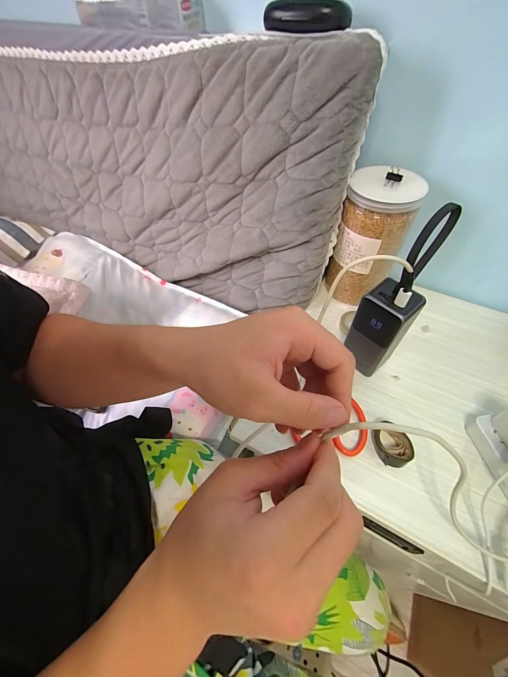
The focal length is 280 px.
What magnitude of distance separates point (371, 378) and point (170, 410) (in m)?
0.303

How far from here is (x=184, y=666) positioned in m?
0.151

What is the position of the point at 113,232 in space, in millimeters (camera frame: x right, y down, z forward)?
(-292, -220, 588)

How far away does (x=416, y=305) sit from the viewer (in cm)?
30.9

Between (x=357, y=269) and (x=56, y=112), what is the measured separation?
1.911 ft

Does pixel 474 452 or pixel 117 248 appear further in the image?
pixel 117 248

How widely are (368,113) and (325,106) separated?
0.052 m

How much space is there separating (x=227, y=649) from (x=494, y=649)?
485mm

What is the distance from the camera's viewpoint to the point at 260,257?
1.490 ft

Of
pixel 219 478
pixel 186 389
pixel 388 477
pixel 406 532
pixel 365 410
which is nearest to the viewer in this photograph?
pixel 219 478

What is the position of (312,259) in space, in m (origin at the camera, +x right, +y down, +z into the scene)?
(0.086, -0.117, 0.418)

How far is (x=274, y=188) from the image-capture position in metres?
0.379

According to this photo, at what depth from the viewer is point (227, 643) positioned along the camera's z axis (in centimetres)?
30.9

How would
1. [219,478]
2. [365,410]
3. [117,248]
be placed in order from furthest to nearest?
[117,248]
[365,410]
[219,478]

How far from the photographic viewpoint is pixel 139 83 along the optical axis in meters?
0.389

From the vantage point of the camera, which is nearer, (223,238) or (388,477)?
(388,477)

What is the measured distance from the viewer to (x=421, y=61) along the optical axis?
324mm

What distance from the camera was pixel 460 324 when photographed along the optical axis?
46.0 cm

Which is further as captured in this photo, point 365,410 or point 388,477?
point 365,410

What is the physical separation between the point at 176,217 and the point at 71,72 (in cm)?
25.1

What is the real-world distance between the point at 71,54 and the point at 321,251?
18.48 inches

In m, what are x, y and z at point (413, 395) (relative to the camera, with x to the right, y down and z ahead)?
(0.217, 0.078, 0.386)

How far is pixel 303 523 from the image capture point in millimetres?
128
